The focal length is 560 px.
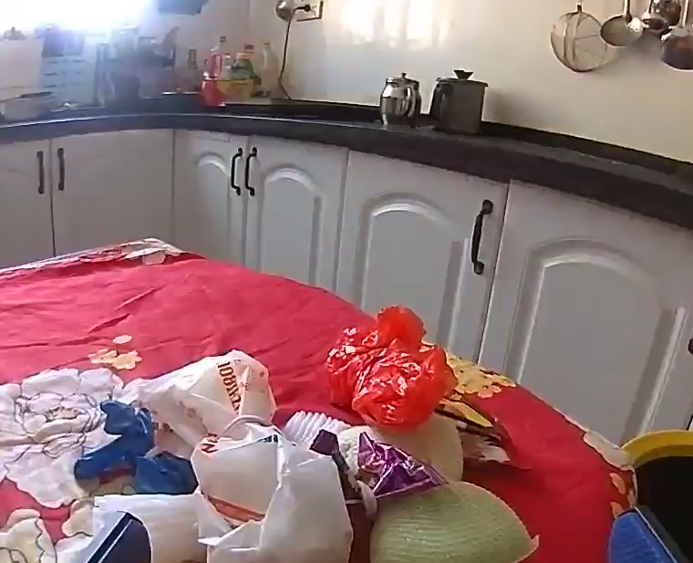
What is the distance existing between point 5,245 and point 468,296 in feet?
4.293

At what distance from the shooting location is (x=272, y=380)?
43.4 centimetres

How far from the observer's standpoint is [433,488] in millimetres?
272

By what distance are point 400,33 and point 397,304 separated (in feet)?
3.446

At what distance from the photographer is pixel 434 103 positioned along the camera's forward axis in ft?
4.729

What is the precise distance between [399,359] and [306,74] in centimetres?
195.8

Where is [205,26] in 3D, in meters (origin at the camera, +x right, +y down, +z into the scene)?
(-0.599, -1.107, 2.183)

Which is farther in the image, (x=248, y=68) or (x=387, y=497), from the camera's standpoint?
(x=248, y=68)

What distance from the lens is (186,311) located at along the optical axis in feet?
1.794

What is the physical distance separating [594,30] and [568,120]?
256mm

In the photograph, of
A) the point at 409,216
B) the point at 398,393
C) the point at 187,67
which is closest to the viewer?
the point at 398,393

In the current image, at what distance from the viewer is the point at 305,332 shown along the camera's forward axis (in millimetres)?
524

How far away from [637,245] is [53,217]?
152.9 centimetres

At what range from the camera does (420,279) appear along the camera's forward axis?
3.484 ft

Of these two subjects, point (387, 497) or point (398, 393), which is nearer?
point (387, 497)

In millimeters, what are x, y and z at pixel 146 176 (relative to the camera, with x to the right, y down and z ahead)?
(-641, -352, 1716)

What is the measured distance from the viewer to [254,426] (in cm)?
25.5

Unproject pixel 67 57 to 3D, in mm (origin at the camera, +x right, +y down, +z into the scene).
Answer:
(-1068, -903, 1867)

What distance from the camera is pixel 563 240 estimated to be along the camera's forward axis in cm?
82.5

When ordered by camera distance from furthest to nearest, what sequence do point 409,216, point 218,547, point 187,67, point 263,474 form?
point 187,67
point 409,216
point 263,474
point 218,547

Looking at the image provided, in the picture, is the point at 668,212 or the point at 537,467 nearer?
the point at 537,467

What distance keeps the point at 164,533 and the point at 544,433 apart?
27.9cm

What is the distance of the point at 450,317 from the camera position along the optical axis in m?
1.020
